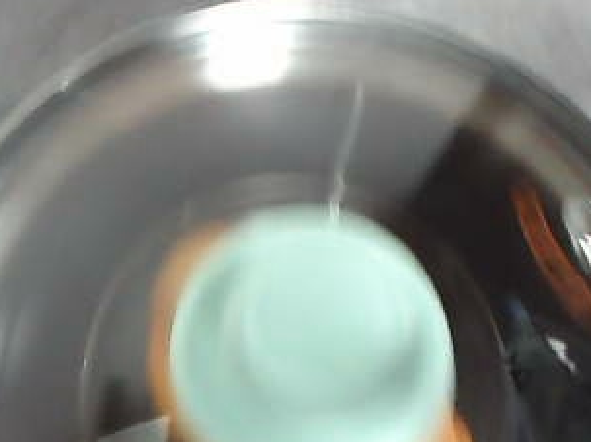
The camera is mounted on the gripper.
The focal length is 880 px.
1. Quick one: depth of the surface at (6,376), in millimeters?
about 188 mm
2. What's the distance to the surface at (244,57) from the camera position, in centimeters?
about 19.3 cm
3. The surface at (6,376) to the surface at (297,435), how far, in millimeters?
about 76 mm
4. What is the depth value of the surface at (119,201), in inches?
about 8.0 in
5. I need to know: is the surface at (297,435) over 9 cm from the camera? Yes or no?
yes
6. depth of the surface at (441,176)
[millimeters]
about 205 mm
